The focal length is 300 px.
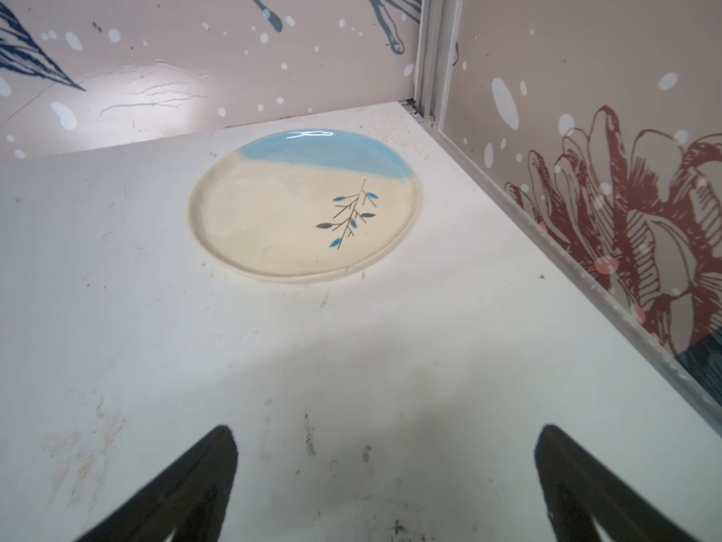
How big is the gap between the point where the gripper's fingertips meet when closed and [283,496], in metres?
0.093

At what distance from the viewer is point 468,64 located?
0.401 meters

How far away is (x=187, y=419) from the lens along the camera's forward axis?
18.0cm

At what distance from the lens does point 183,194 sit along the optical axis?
0.308 metres

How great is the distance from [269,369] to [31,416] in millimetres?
127

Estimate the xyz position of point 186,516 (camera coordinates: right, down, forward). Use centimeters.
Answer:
(-4.3, 5.6, 7.9)

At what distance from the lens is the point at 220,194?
0.978 ft

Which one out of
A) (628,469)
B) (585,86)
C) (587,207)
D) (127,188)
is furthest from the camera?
(127,188)

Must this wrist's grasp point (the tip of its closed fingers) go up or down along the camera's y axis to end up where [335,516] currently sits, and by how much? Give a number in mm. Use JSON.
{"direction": "down", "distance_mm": 61}

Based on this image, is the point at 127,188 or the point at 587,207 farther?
the point at 127,188

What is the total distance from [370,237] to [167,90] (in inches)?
13.20

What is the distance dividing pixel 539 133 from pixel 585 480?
1.130 feet

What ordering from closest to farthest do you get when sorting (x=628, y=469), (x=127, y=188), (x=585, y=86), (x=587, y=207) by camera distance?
(x=628, y=469) < (x=585, y=86) < (x=587, y=207) < (x=127, y=188)

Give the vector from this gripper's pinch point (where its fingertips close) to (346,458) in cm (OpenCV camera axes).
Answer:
(-1.5, 4.4, 6.9)

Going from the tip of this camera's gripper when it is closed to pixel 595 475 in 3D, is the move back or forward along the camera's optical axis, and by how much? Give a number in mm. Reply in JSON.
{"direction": "back", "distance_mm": 26}

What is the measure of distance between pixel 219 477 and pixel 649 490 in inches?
8.13

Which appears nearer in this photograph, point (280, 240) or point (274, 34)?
point (280, 240)

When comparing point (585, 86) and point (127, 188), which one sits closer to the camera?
point (585, 86)

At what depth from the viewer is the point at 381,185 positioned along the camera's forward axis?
0.301 meters

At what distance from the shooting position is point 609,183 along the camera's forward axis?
10.30 inches

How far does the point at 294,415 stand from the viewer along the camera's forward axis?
0.586 feet

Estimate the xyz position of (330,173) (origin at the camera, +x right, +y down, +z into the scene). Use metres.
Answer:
(-0.029, -0.093, 0.314)

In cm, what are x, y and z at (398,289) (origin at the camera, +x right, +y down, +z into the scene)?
(3.0, 1.3, 23.2)

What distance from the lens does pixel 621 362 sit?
0.625ft

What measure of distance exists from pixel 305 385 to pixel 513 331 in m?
0.145

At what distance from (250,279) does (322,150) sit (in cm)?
16.9

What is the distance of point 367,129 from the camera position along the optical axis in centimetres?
38.8
